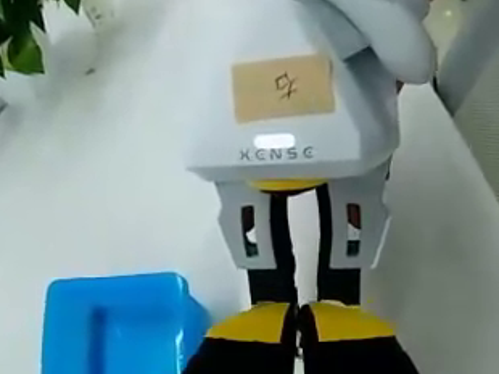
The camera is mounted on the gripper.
Please report the distance between the lens and the tan sticker at (282, 89).
Options: 0.08 m | 0.14 m
0.08 m
Tell me if the tan sticker at (282, 89) would slide into a 0.03 m opening without touching the sides.
Options: Yes | No
Yes
